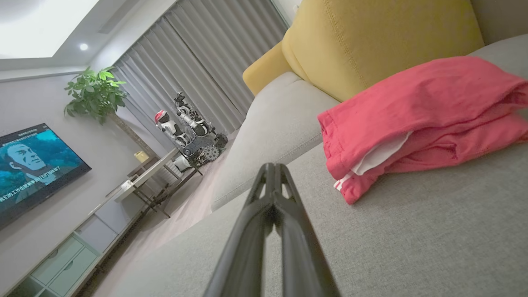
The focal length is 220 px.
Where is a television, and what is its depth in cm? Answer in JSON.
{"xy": [21, 169], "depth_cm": 197.3}
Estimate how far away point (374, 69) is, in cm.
52.5
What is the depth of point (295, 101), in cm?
104.1
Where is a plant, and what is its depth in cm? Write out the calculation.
Position in the image: (97, 94)
Edges: (68, 94), (126, 95)
Size in pixels = √((126 − 68)² + (95 − 94)²) = 58 px
True size ≈ 73.5 cm
Depth = focal length × true size ÷ size in pixels = 220 × 73.5 ÷ 58 = 278.8 cm
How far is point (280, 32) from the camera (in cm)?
339.6
